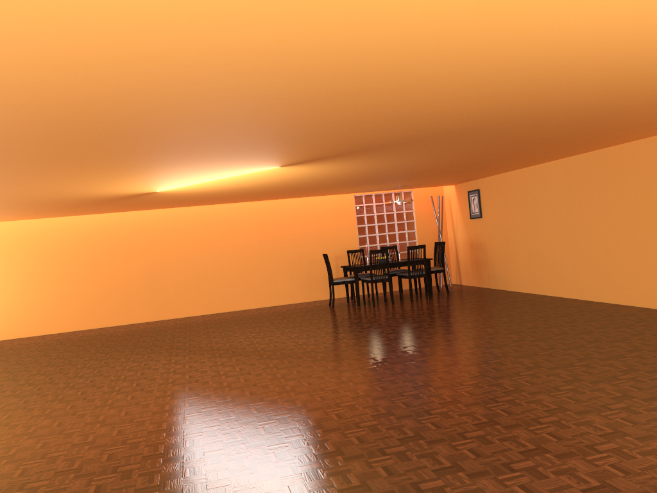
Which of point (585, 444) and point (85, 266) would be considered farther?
point (85, 266)

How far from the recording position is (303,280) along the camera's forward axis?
31.2 ft

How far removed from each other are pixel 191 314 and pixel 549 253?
5.42 metres

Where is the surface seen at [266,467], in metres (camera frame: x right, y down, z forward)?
(-0.29, 1.04, 2.67)

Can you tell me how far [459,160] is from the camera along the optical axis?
5968 mm

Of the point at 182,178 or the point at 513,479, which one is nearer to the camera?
the point at 513,479

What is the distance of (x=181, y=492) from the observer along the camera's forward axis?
2.49 metres

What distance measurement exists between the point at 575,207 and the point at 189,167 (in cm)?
462

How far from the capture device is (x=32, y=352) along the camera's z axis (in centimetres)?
693

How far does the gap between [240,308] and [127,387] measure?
15.3 ft

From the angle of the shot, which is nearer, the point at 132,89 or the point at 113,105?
the point at 132,89

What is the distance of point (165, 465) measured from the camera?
2.82 m

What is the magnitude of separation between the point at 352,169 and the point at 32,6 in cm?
453

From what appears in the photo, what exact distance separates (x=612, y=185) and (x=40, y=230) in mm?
7792

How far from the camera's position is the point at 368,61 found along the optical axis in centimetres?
222

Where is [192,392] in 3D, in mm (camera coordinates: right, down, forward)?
(-1006, 1082, 4218)

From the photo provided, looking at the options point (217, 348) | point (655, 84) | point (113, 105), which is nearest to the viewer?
point (113, 105)

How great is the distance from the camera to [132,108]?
2572 mm

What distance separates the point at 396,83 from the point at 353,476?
1.76 metres

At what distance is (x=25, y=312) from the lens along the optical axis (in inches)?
334

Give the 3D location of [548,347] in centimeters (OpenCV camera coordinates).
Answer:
(175, 80, 453)

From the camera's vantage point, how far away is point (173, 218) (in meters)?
9.01

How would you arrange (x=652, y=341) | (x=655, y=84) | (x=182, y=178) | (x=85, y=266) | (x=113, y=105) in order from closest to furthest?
(x=113, y=105)
(x=655, y=84)
(x=652, y=341)
(x=182, y=178)
(x=85, y=266)
